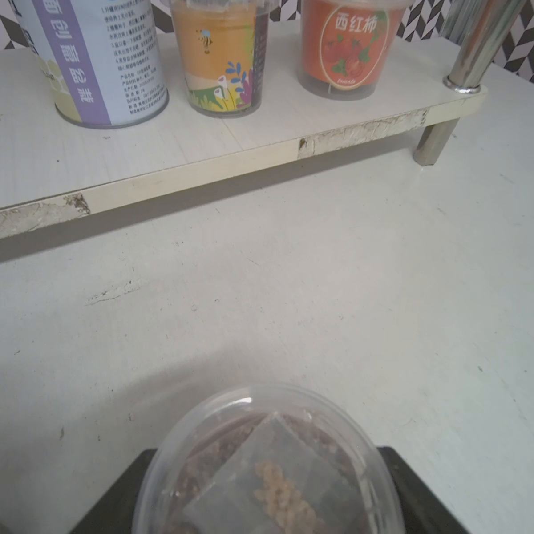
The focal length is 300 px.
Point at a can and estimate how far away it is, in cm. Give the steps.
Position in the image: (92, 39)
Endpoints: (40, 68), (157, 46)
Apparent size = √((157 − 40)² + (68 − 46)²) = 119 px
Physical size ≈ 6.6 cm
Distance = focal length × physical size / apparent size = 300 × 6.6 / 119 = 16.6 cm
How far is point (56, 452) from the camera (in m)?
0.148
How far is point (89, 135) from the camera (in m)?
0.181
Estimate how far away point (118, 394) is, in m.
0.164
